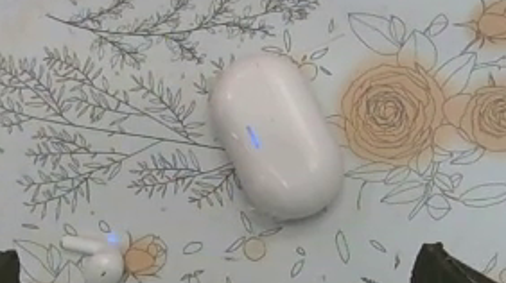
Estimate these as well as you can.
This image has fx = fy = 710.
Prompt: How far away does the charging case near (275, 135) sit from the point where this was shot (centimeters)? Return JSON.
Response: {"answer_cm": 26.5}

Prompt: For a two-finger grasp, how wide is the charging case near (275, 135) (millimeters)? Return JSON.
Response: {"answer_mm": 39}

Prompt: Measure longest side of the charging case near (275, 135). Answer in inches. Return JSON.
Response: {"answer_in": 2.6}

